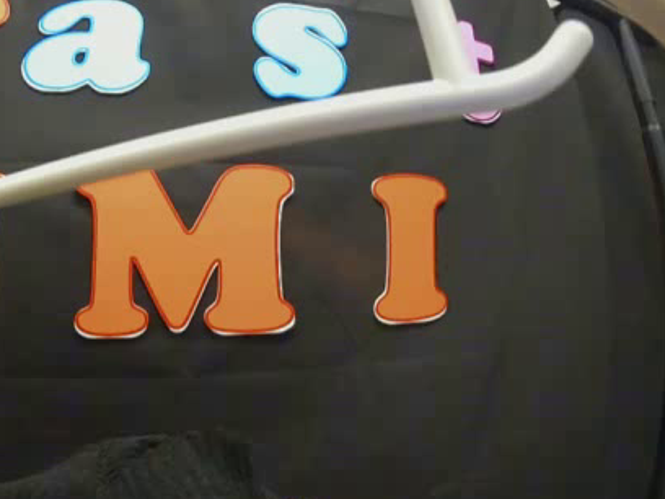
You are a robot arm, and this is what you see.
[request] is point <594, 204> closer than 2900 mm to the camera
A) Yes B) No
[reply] A) Yes
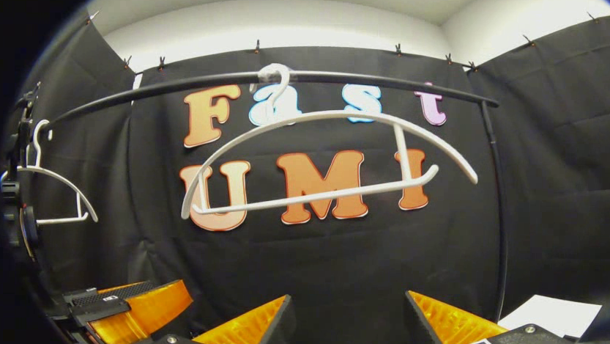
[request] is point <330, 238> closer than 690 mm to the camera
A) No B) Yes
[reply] A) No
